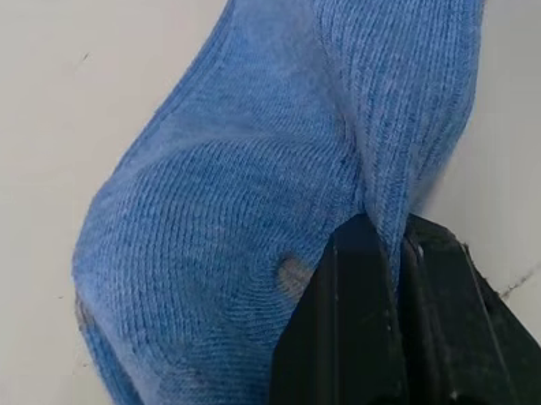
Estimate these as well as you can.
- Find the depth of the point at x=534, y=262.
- Around 4.3 inches.
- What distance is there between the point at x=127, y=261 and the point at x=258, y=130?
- Around 1.6 inches.
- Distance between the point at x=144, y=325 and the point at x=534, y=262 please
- Around 3.1 inches.
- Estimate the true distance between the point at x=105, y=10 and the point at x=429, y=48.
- Around 4.5 inches.
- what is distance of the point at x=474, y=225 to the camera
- Around 4.4 inches.
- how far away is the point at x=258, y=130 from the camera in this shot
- Around 4.4 inches.
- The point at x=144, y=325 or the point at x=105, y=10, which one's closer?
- The point at x=144, y=325.
